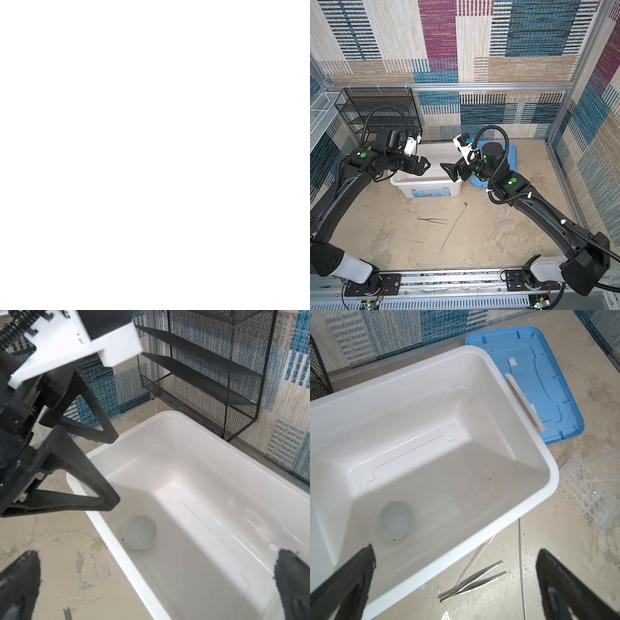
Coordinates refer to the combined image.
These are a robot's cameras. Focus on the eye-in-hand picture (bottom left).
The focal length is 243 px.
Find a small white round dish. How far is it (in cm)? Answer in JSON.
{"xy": [139, 532], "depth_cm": 47.6}
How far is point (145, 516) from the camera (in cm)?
50.2
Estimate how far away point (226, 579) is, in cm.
40.6
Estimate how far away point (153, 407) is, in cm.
80.2
